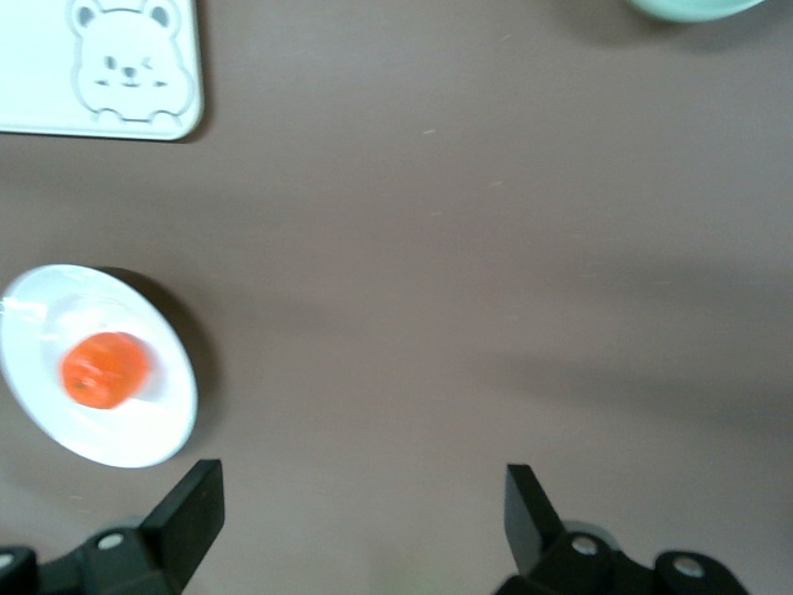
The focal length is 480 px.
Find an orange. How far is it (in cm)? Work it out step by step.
Location: (105, 368)
Endpoints: (84, 341), (125, 398)
Apparent size = √((125 - 84)² + (398 - 341)²) = 70 px
Actual size ≈ 6.7 cm
Depth = focal length × actual size / apparent size = 480 × 6.7 / 70 = 45.9 cm
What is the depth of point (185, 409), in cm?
47.6
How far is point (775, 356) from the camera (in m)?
0.371
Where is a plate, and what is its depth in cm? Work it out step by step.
Location: (58, 304)
Endpoints: (13, 283), (179, 449)
Apparent size = √((179 - 13)² + (449 - 283)²) = 235 px
Actual size ≈ 23.0 cm
Depth = focal length × actual size / apparent size = 480 × 23.0 / 235 = 47.0 cm
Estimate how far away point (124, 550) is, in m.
0.103
